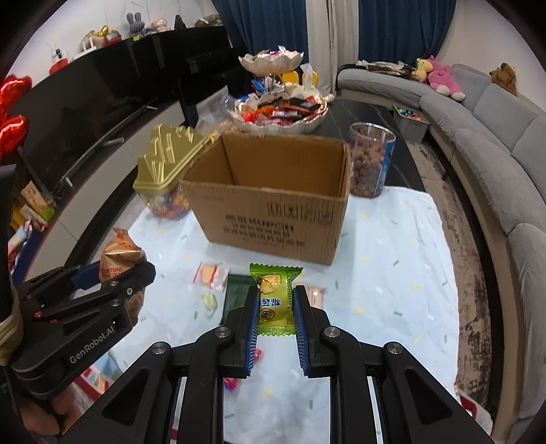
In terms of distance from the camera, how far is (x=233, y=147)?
369mm

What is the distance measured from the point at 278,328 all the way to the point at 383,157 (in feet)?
1.24

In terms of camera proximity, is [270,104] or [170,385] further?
[270,104]

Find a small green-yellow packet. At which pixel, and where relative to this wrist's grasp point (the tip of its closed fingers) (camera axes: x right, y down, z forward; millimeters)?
(275,297), offset (-2, -3, -21)

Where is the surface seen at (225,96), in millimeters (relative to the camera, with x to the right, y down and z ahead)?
(-172, -467, 584)

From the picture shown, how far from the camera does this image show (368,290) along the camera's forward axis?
0.30 m

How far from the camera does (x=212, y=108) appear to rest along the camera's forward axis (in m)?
0.54

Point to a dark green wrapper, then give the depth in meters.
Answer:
(237,290), 0.320 meters

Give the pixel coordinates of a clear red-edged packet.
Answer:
[210, 273]

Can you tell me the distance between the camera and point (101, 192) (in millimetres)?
915

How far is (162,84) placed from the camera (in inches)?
49.52

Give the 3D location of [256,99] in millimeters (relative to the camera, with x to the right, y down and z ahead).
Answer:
(-68, -462, 608)

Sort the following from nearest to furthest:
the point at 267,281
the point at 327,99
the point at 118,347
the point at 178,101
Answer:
the point at 267,281 → the point at 118,347 → the point at 327,99 → the point at 178,101

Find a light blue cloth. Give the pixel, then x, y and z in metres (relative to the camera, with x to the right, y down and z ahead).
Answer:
[392,273], at (0.199, 0.066, 0.316)

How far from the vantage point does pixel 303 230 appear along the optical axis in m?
0.28

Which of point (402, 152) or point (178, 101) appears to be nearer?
point (402, 152)

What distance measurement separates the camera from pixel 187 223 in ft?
1.41

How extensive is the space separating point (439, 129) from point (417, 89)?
0.56 meters

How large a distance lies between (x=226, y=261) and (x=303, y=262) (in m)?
0.13

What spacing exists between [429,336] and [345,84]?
74.08 inches

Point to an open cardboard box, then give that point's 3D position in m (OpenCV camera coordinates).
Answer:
(273, 219), at (-0.004, -0.021, 0.278)

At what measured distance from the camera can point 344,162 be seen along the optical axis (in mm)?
300
